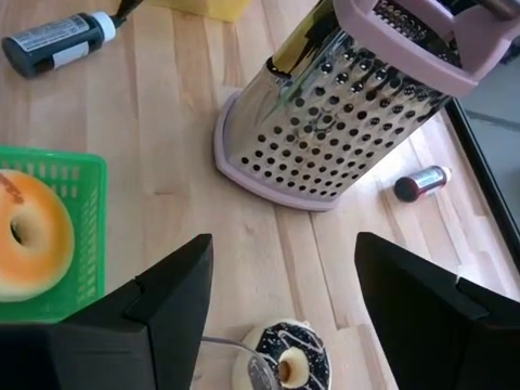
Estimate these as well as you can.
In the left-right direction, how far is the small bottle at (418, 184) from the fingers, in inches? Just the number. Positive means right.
+7.5
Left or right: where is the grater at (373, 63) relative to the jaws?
right
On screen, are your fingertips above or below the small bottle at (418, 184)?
below
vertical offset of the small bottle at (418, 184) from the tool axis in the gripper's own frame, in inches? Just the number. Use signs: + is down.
+3.6
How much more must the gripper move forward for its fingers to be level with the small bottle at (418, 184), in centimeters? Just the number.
32.6
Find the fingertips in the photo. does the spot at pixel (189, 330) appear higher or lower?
lower
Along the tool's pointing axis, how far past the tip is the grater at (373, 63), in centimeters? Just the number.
14.9
